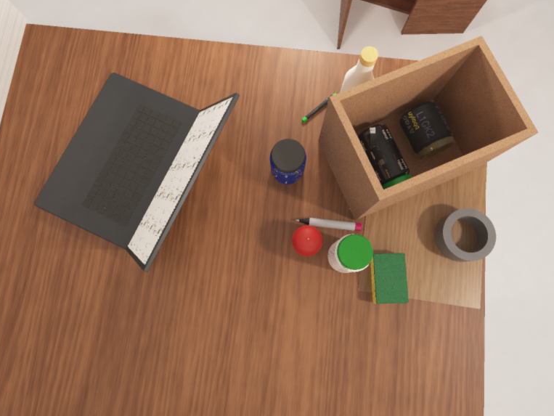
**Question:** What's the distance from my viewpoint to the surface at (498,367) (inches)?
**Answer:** ~62.9 inches

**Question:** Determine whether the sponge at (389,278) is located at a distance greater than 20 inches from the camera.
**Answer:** Yes

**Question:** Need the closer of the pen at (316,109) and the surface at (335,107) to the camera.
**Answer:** The surface at (335,107)

